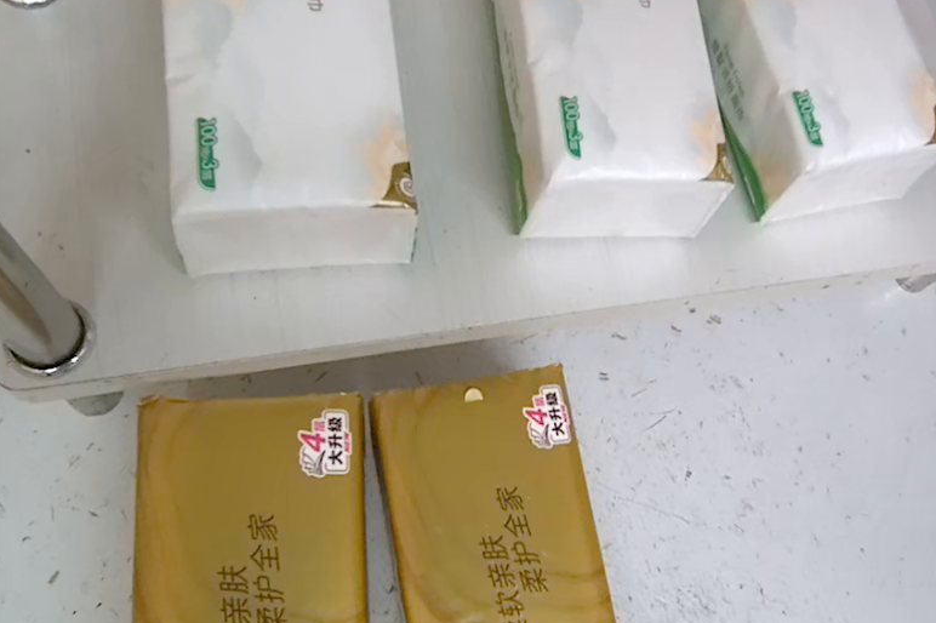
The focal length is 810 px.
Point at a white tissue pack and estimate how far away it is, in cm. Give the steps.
Pixel: (279, 36)
Edges: (168, 90), (396, 81)
Apparent span = sqrt((396 - 168)**2 + (90 - 81)**2) = 228 px
Real span ~ 8.3 cm
Depth = focal length * real span / apparent span = 810 * 8.3 / 228 = 29.5 cm
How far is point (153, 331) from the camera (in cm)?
32.3
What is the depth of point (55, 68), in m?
0.346
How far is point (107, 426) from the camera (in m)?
0.369
